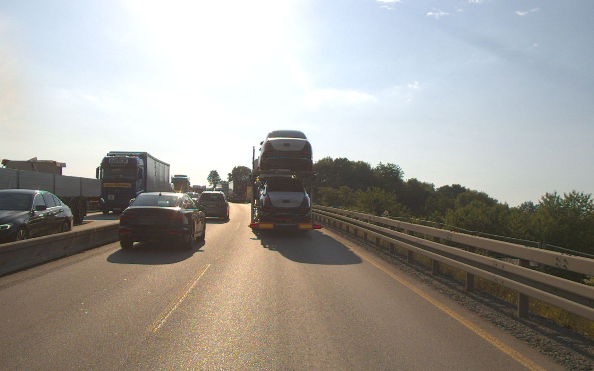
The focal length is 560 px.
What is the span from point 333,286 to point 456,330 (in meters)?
3.11

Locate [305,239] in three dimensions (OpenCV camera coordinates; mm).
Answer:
(279, 1761, 19125)

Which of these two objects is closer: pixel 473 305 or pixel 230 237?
pixel 473 305

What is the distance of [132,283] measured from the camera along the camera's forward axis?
926 centimetres

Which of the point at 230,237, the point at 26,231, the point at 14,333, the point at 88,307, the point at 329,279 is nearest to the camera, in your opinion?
the point at 14,333

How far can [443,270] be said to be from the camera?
38.9 ft

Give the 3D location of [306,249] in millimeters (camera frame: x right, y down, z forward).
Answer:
(268, 1697, 15582)

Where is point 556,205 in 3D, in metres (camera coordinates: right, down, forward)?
(26.84, 2.00, 58.21)

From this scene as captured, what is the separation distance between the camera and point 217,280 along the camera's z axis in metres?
9.75

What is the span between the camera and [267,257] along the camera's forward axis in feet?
44.3

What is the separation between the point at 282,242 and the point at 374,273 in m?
6.75

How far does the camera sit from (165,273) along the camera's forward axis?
1039 cm

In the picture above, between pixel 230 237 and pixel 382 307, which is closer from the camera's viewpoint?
pixel 382 307

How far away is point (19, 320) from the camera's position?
6476 mm

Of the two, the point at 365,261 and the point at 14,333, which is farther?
the point at 365,261

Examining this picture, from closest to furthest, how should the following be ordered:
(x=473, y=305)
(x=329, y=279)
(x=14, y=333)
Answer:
(x=14, y=333) → (x=473, y=305) → (x=329, y=279)

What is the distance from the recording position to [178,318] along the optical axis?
6.78m

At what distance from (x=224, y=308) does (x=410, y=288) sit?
338cm

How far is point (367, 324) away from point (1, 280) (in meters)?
6.26

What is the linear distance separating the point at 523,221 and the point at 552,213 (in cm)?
285

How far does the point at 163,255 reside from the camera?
520 inches

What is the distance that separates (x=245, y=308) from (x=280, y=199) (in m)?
11.7

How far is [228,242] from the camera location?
56.6ft
